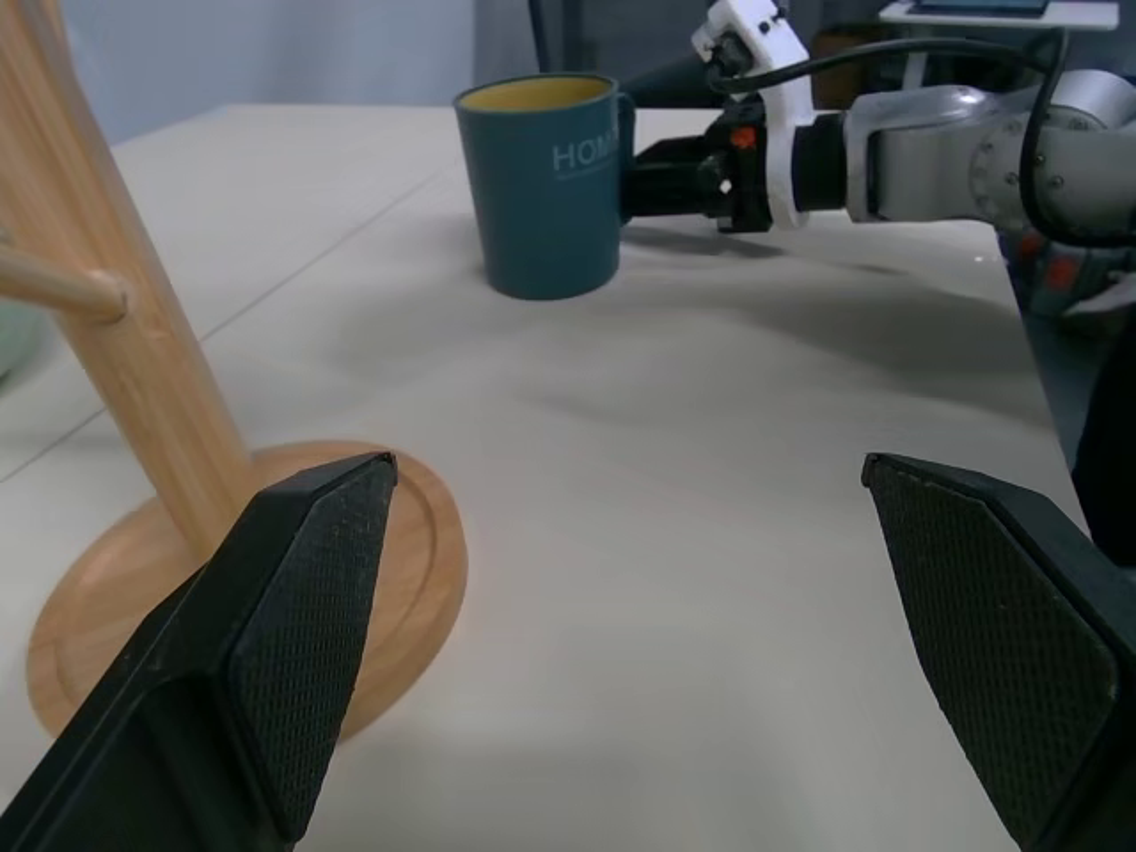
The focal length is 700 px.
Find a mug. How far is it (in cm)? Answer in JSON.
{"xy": [545, 137], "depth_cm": 31.2}
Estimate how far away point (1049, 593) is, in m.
0.065
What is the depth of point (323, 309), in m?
0.379
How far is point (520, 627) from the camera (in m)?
0.209
